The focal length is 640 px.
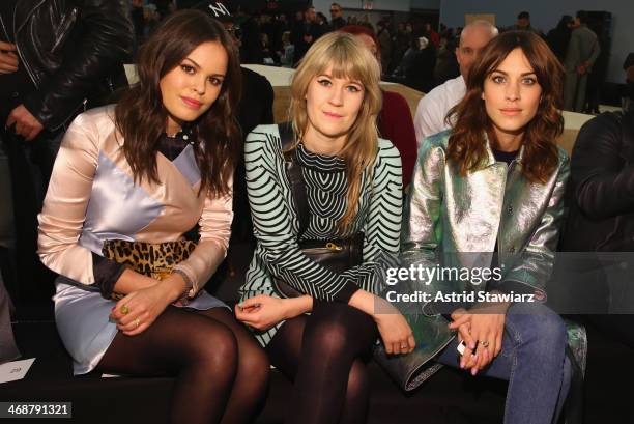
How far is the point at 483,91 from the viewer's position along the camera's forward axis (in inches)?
81.7

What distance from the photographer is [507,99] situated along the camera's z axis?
1.99 meters

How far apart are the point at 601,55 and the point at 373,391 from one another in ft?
39.4

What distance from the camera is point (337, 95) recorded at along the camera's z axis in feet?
6.39

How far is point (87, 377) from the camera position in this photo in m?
1.87

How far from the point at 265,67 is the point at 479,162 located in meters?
4.31

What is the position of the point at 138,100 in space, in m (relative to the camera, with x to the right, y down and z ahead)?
(-0.52, -0.33, 1.89)

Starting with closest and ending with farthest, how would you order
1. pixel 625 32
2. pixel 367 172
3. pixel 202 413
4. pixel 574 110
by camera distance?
pixel 202 413
pixel 367 172
pixel 574 110
pixel 625 32

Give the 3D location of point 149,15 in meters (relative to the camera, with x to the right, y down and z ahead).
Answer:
(-2.31, -2.71, 8.88)

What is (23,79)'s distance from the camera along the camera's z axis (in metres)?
2.29

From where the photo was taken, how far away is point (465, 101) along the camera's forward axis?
2100mm

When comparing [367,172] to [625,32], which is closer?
[367,172]

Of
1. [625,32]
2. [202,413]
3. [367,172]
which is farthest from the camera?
[625,32]

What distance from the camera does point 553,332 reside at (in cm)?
180

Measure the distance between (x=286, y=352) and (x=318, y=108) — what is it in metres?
0.74

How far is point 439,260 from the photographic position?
212cm

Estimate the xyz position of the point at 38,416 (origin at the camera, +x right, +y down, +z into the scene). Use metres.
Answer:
(-0.80, 0.59, 1.86)

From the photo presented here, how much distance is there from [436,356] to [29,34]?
5.66 ft

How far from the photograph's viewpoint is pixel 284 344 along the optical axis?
189 centimetres

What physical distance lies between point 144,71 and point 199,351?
2.69 feet

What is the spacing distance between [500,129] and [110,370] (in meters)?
1.40

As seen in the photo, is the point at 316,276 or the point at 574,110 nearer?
the point at 316,276
